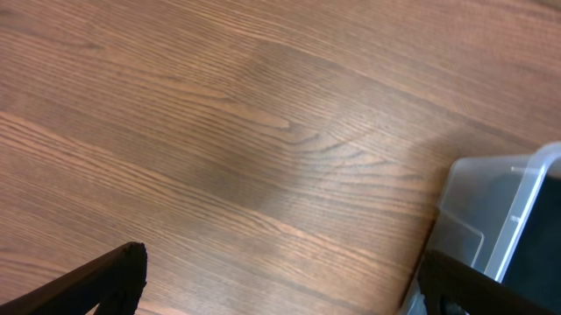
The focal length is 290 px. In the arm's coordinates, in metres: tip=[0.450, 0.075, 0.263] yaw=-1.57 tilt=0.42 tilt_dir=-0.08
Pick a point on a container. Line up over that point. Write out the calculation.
Container: at (493, 184)
Where the gripper would land: (273, 176)
Offset right in the image ≈ 0.221 m
Offset up in the image ≈ 0.003 m
Image right, in the arm's axes = (cos(yaw), sin(yaw)) = (cos(-1.57), sin(-1.57)) = (0.001, -1.000)
Image up, in the arm's axes = (-sin(yaw), cos(yaw)) = (1.000, 0.001)
Move = offset right * image right + offset up * image up = 0.221 * (0.001, -1.000) + 0.003 * (1.000, 0.001) = (0.003, -0.221) m
Goal = tip + move = (0.450, 0.075) + (0.003, -0.221) = (0.453, -0.146) m
Length of the move = sqrt(0.003^2 + (-0.221)^2) = 0.221 m
Lined up already (within 0.02 m)? 0.221 >= 0.02, so no
